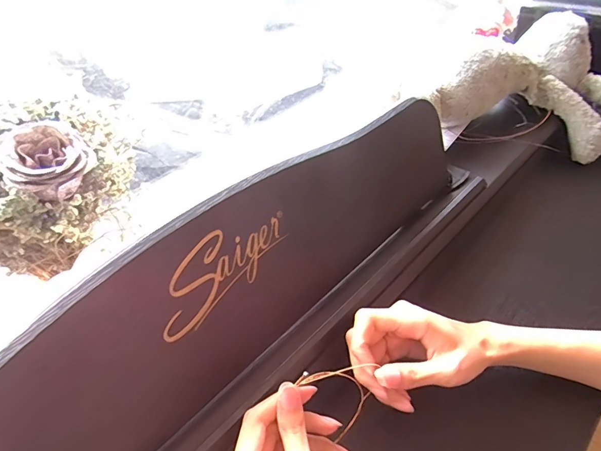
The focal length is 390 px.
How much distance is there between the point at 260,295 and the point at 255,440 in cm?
37.5

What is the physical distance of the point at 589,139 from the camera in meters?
0.542

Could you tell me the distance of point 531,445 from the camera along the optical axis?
345 mm

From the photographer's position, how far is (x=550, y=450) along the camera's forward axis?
0.342m

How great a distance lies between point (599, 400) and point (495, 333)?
0.408 feet

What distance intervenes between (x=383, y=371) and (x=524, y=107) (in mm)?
499

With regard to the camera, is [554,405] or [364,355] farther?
[554,405]

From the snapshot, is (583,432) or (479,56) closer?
(583,432)

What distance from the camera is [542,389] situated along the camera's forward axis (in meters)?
0.355

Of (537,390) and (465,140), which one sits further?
(465,140)

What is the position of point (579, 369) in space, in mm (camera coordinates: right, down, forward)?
(253, 130, 331)

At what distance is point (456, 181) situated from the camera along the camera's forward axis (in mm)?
480

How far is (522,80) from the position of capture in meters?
0.540

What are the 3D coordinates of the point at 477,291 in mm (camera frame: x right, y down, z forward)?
(195, 72, 411)

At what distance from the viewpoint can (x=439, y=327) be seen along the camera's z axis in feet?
0.993

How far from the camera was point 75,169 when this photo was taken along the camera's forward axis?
1.090ft

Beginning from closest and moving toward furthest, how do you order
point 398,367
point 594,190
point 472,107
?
point 398,367, point 472,107, point 594,190

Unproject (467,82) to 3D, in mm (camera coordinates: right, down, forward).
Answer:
(220, -188, 493)

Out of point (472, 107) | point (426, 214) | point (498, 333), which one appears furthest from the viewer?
point (472, 107)

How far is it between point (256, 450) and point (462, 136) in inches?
18.74

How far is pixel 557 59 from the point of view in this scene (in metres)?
0.549

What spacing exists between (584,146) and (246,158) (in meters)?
1.283
